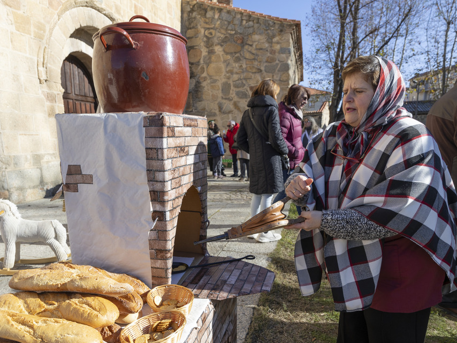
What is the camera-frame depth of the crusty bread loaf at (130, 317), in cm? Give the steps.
Edges: (115, 320), (141, 315)
Physical size across the line of sight ~ 13.0 cm
Size in the image = sqrt((141 - 115)**2 + (320 - 315)**2) = 26 px
Focal length ~ 340 px
Distance = focal length * physical size / size in the image = 340 * 13.0 / 26 = 170.0 cm
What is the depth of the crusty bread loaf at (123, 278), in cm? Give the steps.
Edges: (95, 267), (145, 297)
Physical size across the line of sight ~ 32.5 cm
Size in the image = sqrt((145 - 95)**2 + (297 - 267)**2) = 58 px
Distance = focal length * physical size / size in the image = 340 * 32.5 / 58 = 190.5 cm
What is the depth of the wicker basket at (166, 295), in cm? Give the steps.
Edges: (146, 295), (192, 302)
Physical size across the line of sight ~ 24.9 cm
Size in the image = sqrt((192 - 146)**2 + (302 - 295)**2) = 47 px
Distance = focal length * physical size / size in the image = 340 * 24.9 / 47 = 180.1 cm
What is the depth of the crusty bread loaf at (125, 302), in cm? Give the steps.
Edges: (103, 296), (142, 304)
Physical size across the line of sight ~ 20.2 cm
Size in the image = sqrt((142 - 103)**2 + (304 - 296)**2) = 40 px
Distance = focal length * physical size / size in the image = 340 * 20.2 / 40 = 171.7 cm
